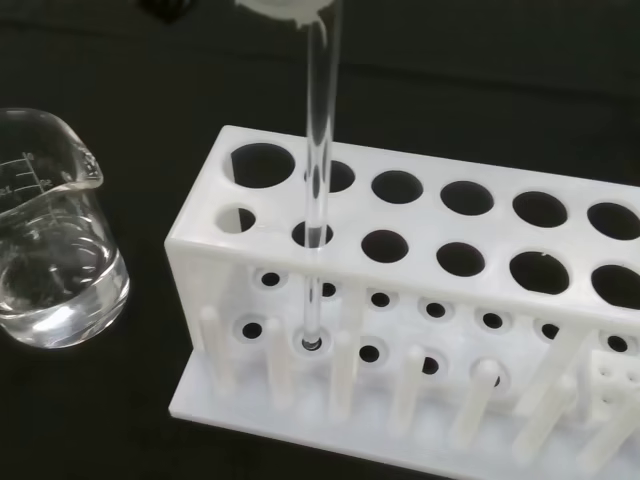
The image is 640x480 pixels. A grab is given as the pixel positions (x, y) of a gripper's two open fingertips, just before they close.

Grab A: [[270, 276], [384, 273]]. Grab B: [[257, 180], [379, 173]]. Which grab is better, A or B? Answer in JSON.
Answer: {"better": "B", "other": "misses"}

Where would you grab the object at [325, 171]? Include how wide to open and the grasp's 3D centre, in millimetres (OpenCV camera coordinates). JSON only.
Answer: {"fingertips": [[278, 184], [358, 186]], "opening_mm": 32, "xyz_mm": [-2, -22, 242]}

